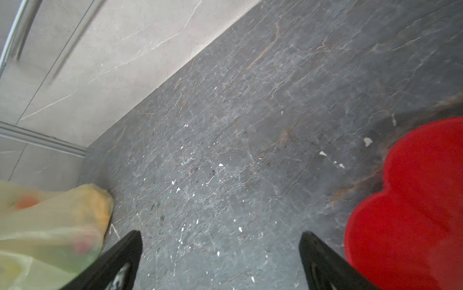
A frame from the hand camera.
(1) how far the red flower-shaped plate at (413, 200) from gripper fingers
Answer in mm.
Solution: 171 mm.
